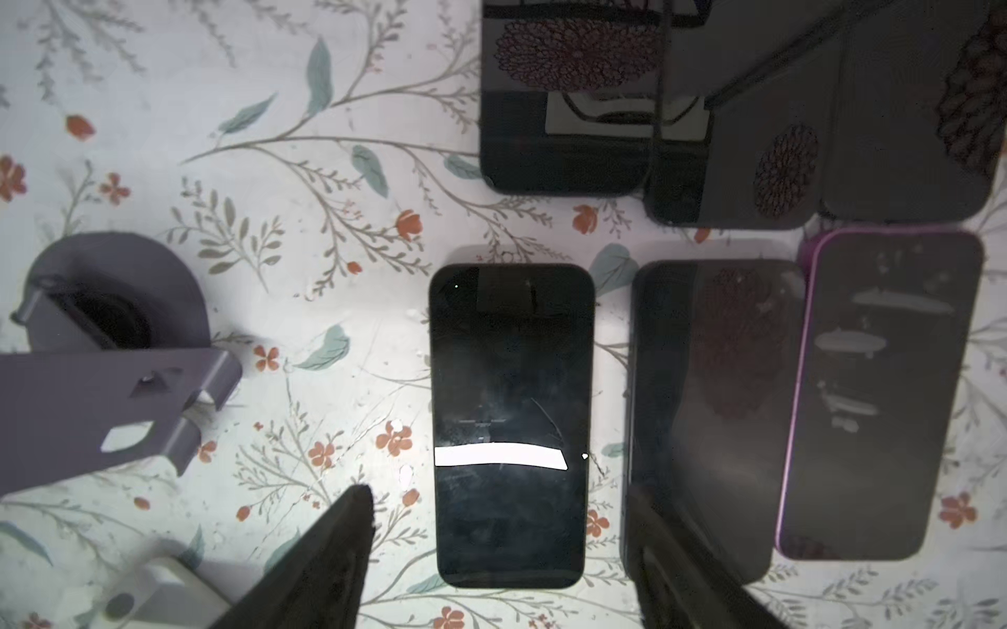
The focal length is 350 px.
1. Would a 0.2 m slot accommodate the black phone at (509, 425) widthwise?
yes
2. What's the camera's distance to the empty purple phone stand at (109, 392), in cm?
12.5
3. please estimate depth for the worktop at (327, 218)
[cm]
15.4
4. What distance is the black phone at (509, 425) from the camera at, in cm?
16.3
